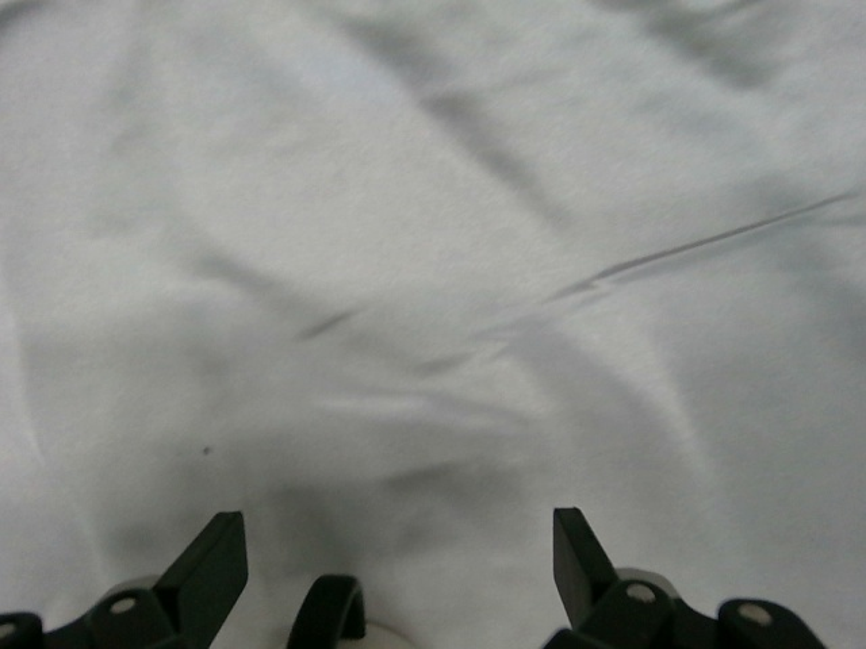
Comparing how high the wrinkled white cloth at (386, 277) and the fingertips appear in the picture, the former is higher.
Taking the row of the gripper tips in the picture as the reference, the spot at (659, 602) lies below it.
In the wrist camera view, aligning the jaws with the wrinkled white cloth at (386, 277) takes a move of 1cm left and 7cm up.
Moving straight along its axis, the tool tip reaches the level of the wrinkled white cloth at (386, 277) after 5cm.
